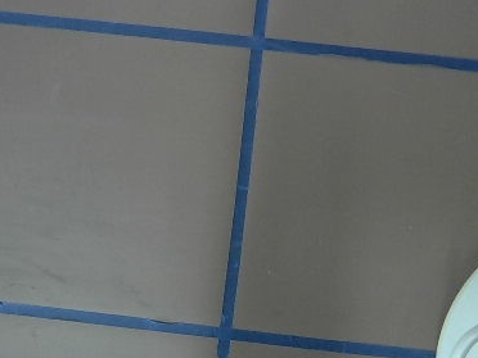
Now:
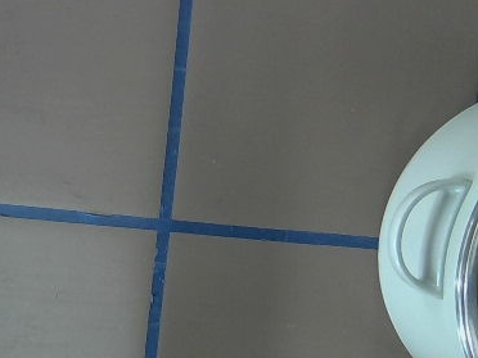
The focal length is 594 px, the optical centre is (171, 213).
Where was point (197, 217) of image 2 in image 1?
[256, 327]
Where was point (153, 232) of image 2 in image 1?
[214, 340]
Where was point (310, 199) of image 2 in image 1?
[367, 312]
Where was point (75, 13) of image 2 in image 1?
[145, 136]
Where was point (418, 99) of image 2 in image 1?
[475, 218]
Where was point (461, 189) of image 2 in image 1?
out of view
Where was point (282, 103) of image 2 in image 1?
[340, 220]
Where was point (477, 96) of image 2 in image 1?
out of view
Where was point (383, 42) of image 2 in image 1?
[440, 163]
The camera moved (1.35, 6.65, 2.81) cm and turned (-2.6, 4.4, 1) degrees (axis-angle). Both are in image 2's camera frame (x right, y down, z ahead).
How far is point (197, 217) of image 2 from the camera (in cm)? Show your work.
Same point in image 1: (256, 327)
Lens distortion: small
With the camera's turn undone = (256, 327) rotated by (2.6, -4.4, -1) degrees = (211, 297)
Disparity in y = 297 − 217 = 80 px
Pixels from centre = 297 − 213 = 84 px
Depth = (focal length × move down − pixels from centre × move ahead) ÷ disparity = (594 × 6.65 − 84 × 2.81) ÷ 80 = (3950.1 − 236.04) ÷ 80 = 3714.06 ÷ 80 = 46.4 cm
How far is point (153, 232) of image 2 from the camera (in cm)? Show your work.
Same point in image 1: (214, 340)
Lens distortion: small
With the camera's turn undone = (214, 340) rotated by (2.6, -4.4, -1) degrees = (170, 311)
Disparity in y = 311 − 232 = 79 px
Pixels from centre = 311 − 213 = 98 px
Depth = (focal length × move down − pixels from centre × move ahead) ÷ disparity = (594 × 6.65 − 98 × 2.81) ÷ 79 = (3950.1 − 275.38) ÷ 79 = 3674.72 ÷ 79 = 46.5 cm
